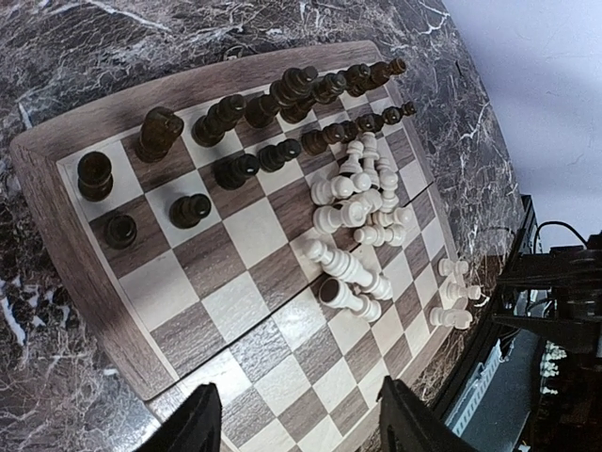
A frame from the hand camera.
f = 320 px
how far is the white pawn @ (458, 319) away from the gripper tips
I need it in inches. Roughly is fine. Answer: 8 in.
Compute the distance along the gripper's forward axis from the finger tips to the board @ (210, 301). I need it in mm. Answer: 66 mm.
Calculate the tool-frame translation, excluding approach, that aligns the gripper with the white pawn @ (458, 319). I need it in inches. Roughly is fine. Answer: Right 5 in and down 3 in.
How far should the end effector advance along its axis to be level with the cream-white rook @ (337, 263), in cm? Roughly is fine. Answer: 10 cm.
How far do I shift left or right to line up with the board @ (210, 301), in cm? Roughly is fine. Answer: Left 4 cm.
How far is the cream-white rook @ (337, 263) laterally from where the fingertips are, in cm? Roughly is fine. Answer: Right 2 cm.
